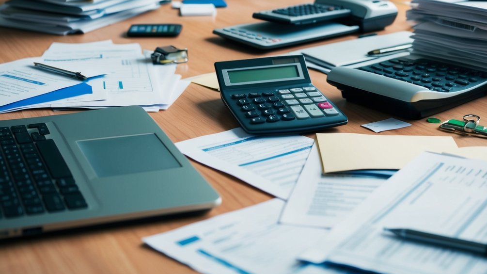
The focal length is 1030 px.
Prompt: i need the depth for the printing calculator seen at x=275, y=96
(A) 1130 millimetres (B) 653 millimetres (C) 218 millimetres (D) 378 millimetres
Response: (A)

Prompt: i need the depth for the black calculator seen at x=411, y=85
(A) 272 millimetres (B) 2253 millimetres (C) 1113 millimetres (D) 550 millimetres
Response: (C)

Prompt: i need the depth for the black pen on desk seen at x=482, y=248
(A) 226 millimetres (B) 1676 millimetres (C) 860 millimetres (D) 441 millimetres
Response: (C)

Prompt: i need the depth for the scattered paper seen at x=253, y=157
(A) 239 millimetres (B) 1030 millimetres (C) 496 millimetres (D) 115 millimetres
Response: (B)

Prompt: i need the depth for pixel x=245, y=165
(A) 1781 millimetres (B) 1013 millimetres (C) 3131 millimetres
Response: (B)

